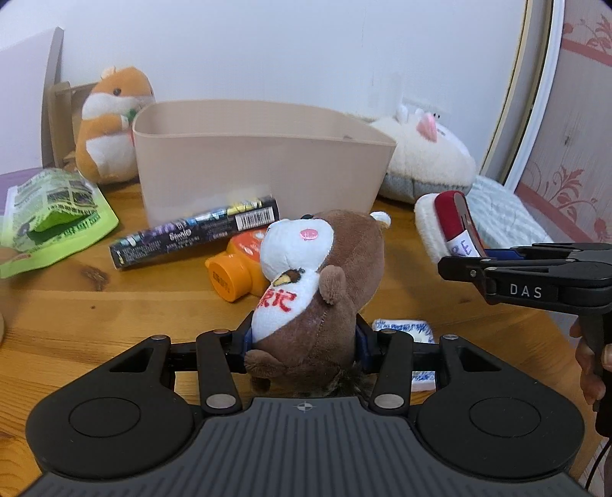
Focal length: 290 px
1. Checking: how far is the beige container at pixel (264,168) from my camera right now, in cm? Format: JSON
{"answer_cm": 24.8}
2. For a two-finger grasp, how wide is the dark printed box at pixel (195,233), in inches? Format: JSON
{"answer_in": 1.0}
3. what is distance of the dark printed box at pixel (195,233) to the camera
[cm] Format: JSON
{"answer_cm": 23.6}
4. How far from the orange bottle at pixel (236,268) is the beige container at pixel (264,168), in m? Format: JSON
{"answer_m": 0.094}
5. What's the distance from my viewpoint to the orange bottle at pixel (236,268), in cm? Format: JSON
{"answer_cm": 21.5}
